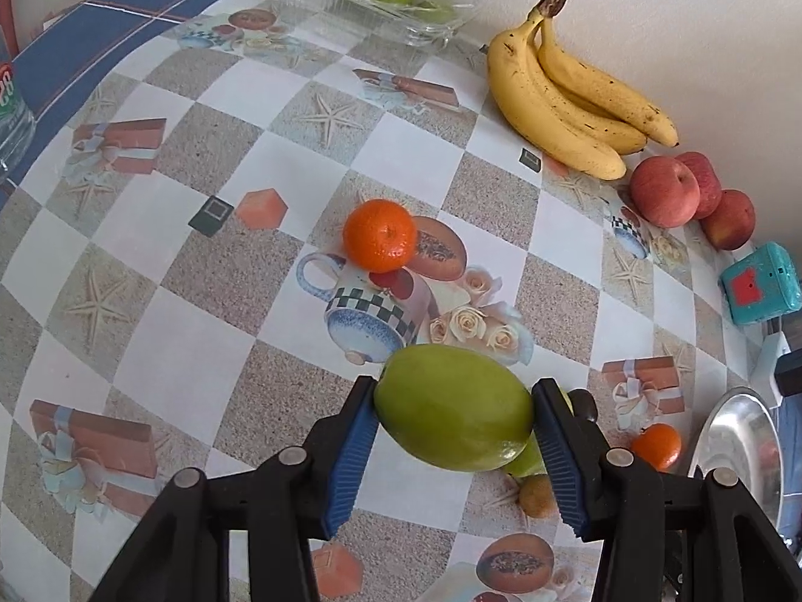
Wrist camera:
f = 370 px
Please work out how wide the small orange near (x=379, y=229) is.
3.9 cm
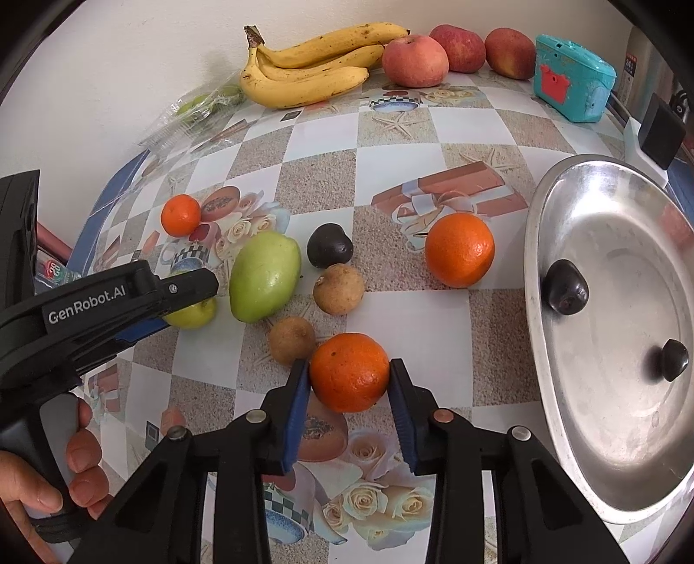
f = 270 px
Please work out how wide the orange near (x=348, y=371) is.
3.2 cm
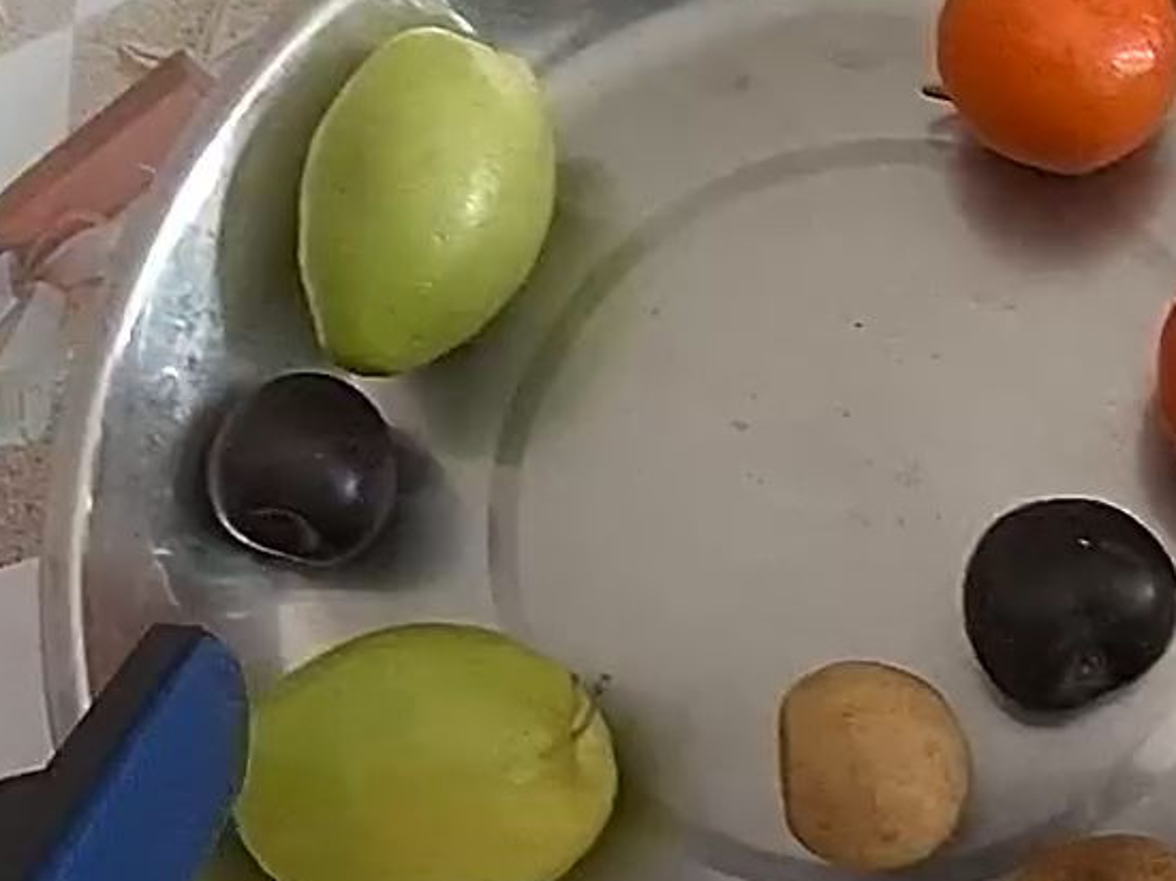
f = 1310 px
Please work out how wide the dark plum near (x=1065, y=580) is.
2.6 cm
